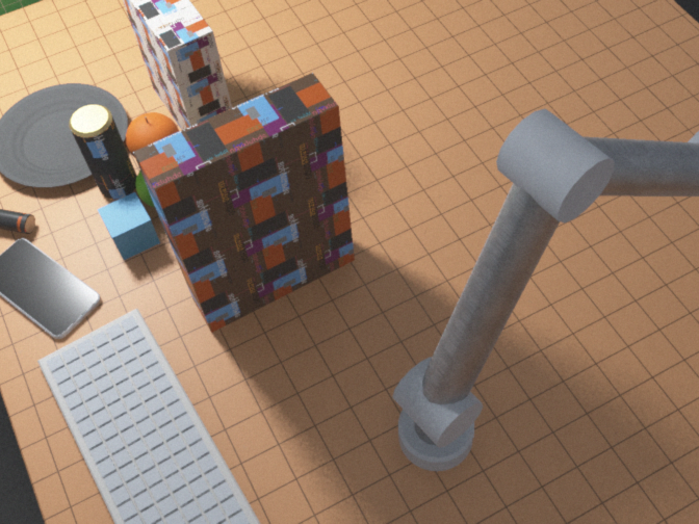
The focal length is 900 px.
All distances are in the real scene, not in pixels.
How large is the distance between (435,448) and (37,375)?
1.575 ft

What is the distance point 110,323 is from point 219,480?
25.0cm

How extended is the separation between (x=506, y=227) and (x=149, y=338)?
20.11 inches

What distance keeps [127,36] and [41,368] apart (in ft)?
1.866

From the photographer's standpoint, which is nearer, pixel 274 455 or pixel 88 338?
pixel 274 455

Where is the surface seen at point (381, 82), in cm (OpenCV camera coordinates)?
(4.6, -26.0, 130.0)

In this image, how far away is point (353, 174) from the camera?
1211 mm

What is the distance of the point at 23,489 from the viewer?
1.741 m

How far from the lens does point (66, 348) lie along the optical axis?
1.075 meters

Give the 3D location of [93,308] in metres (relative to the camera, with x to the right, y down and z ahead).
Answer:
(-0.316, 0.057, 1.115)

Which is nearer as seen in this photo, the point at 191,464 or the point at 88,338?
the point at 191,464

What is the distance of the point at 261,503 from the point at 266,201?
326 millimetres

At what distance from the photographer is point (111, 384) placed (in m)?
1.042

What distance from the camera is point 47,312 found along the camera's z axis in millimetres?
1111

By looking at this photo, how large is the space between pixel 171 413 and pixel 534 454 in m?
0.408

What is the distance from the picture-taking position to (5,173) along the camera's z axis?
1.226m

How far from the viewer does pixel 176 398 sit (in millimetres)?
1027

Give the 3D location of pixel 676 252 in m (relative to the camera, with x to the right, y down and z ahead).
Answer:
(0.410, -0.012, 1.113)

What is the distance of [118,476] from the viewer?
3.217 feet

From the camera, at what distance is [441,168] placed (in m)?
1.207
